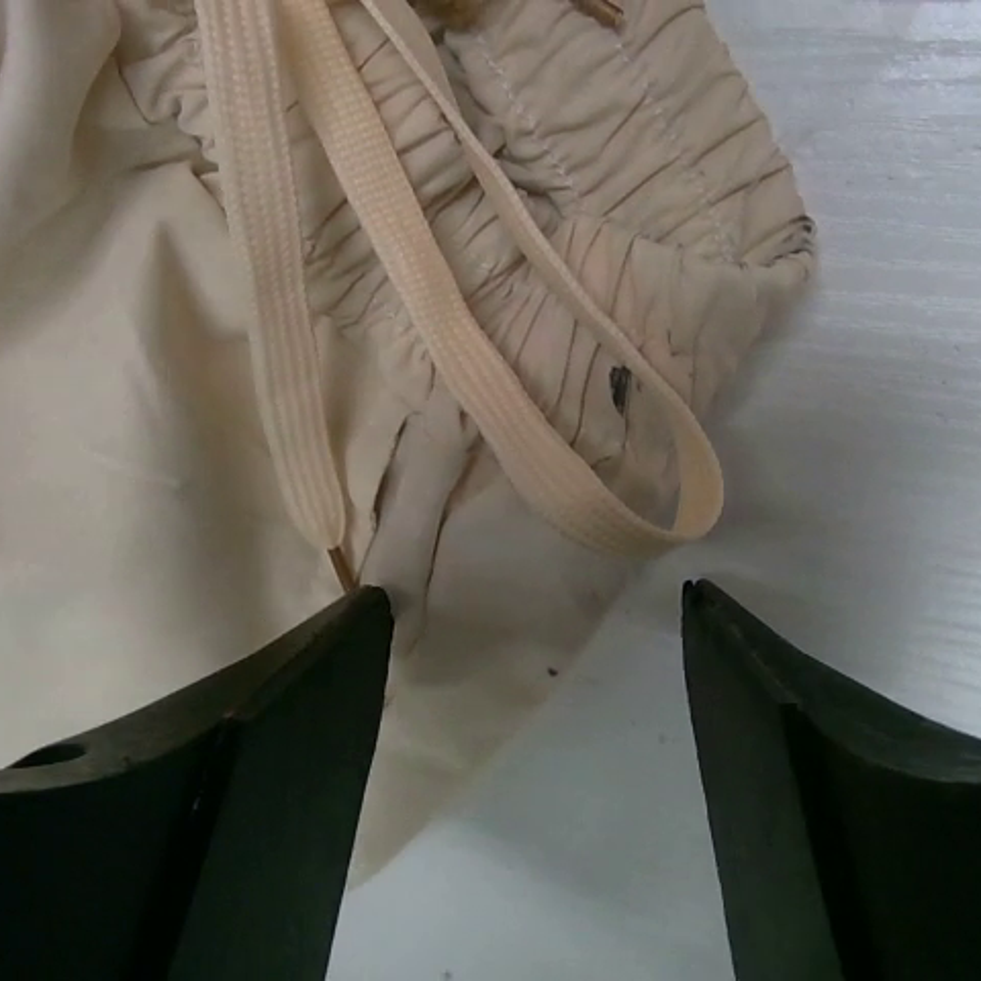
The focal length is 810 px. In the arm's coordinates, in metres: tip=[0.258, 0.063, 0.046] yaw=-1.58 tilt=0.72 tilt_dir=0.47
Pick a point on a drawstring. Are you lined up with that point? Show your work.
Drawstring: at (552, 479)
Spot straight below the gripper: (549, 589)
Gap right in the picture ~ 0.005 m
Gap up in the picture ~ 0.024 m
Picture right, in the arm's axes = (cos(yaw), sin(yaw)) = (cos(-1.58), sin(-1.58)) = (-0.009, -1.000)
Picture up, in the arm's axes = (-sin(yaw), cos(yaw)) = (1.000, -0.009)
Move = gap right * picture right + gap up * picture up = 0.005 * (-0.009, -1.000) + 0.024 * (1.000, -0.009) = (0.024, -0.005) m
Target = tip + move = (0.258, 0.063) + (0.024, -0.005) = (0.282, 0.058) m
Distance to move = sqrt(0.024**2 + (-0.005)**2) = 0.025 m
Lined up (within 0.02 m)? 0.025 >= 0.02, so no
